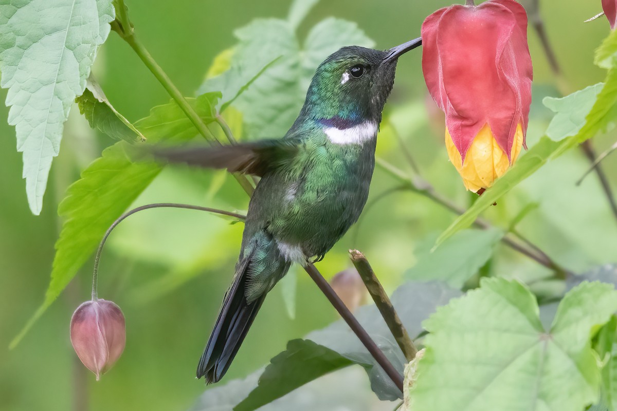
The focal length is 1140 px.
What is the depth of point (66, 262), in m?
0.27
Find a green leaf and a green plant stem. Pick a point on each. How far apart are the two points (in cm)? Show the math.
Green leaf: at (111, 193), depth ≈ 27.3 cm
Green plant stem: at (451, 206), depth ≈ 34.1 cm
Offset in the image plane ≈ 9.0 cm
Depth offset = 34.1 - 27.3 = 6.8 cm
Straight-line distance = √(offset in the image plane² + depth offset²) = √(9.0² + 6.8²) = 11.3 cm
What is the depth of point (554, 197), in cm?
41.3
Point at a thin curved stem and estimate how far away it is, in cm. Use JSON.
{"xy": [140, 209], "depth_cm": 26.7}
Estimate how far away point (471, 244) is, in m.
0.33
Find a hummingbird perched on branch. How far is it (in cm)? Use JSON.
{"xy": [300, 186], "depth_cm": 30.1}
